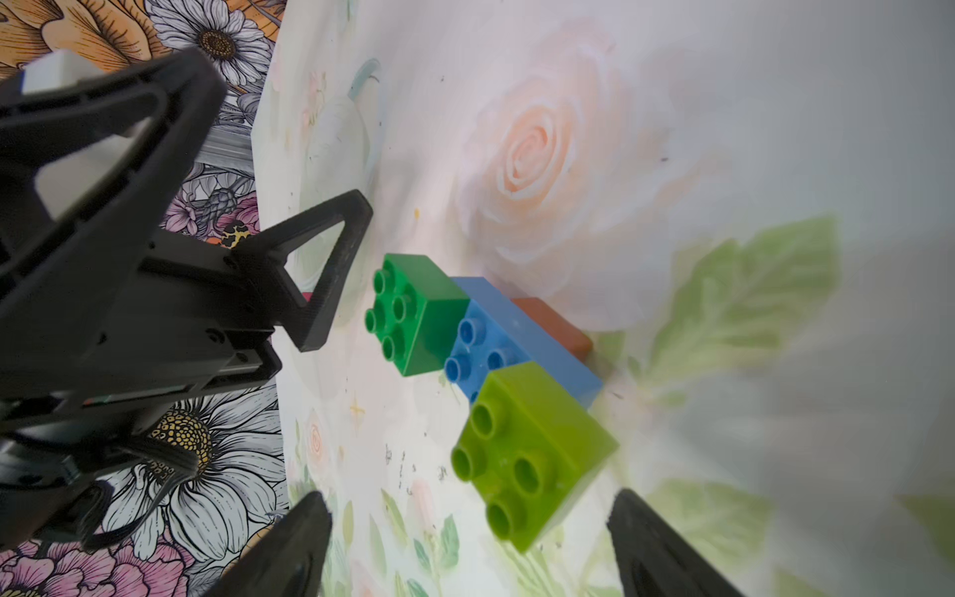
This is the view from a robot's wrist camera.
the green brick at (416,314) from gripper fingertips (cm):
6
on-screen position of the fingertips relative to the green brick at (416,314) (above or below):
below
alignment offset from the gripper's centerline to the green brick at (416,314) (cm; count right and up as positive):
[-2, 4]
